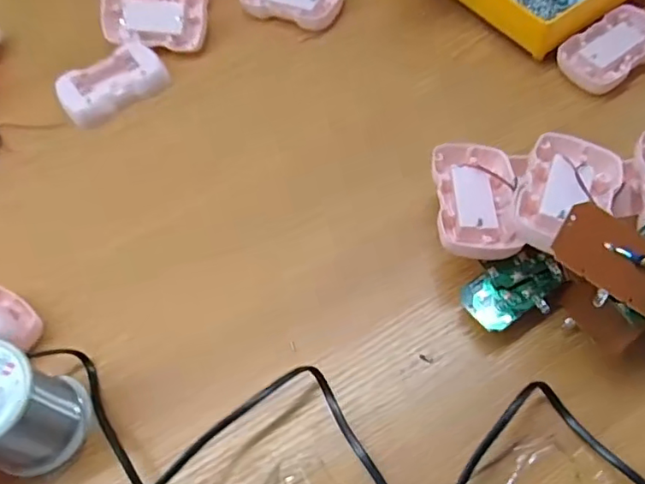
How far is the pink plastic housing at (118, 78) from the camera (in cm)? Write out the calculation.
Opposite edges: (62, 109), (159, 58)
Actual size ≈ 9.1 cm
Size in pixels = sqrt((159 - 62)^2 + (109 - 58)^2) = 110 px
Focal length ≈ 540 px
Distance = focal length * actual size / size in pixels = 540 * 9.1 / 110 = 44.7 cm
